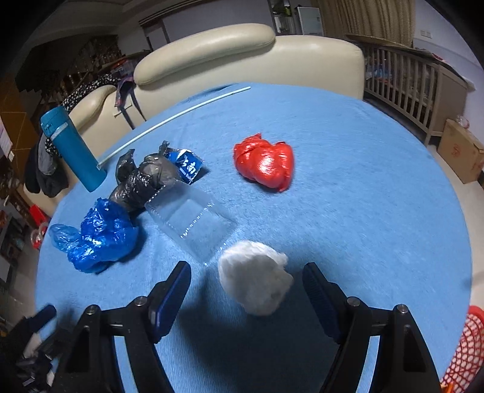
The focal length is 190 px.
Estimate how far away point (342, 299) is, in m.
0.07
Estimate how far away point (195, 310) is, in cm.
13.2
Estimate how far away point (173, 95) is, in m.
0.55
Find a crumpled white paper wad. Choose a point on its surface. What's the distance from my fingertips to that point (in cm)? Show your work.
Where the fingertips would meet: pixel (246, 264), depth: about 12.9 cm
Crumpled white paper wad: pixel (254, 278), depth: about 12.0 cm
Ahead = object depth - fingertip depth = 12.0 - 12.9 = -0.9 cm
Right of the fingertips: about 0.5 cm
Down from the fingertips: about 0.8 cm
Total distance = sqrt(ahead^2 + right^2 + down^2) = sqrt((-0.9)^2 + 0.5^2 + 0.8^2) = 1.3 cm
